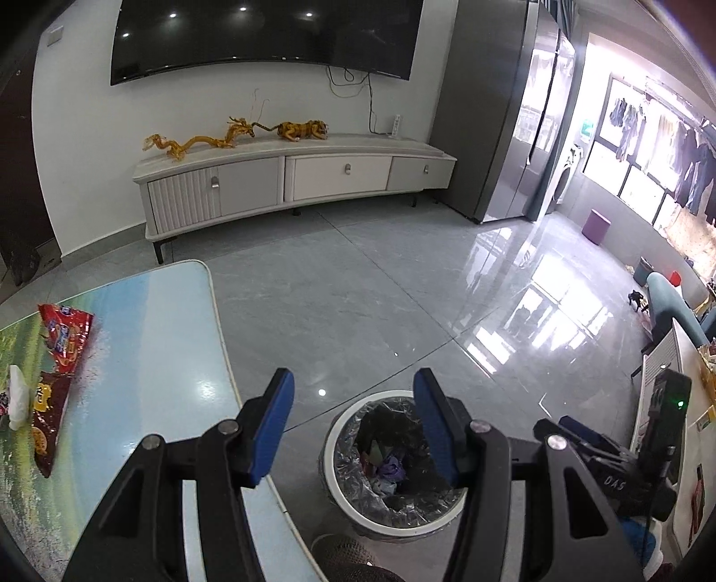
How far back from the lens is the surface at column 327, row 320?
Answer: Maybe 902 mm.
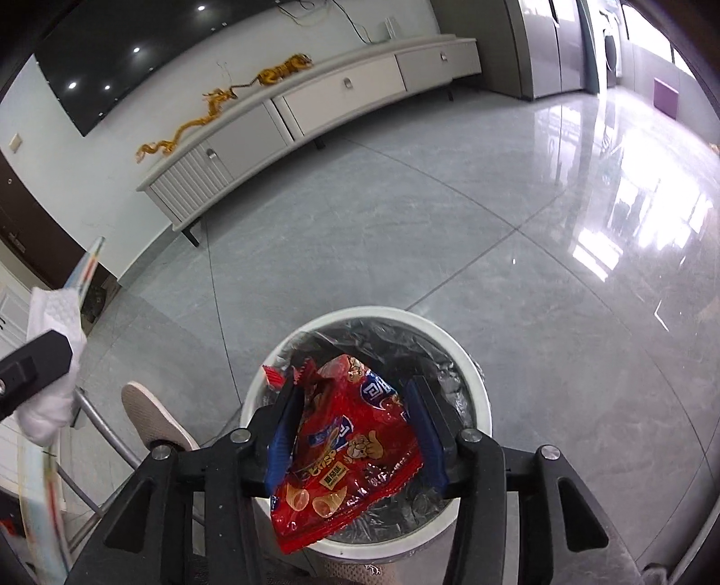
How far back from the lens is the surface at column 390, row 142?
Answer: Maybe 1002 mm.
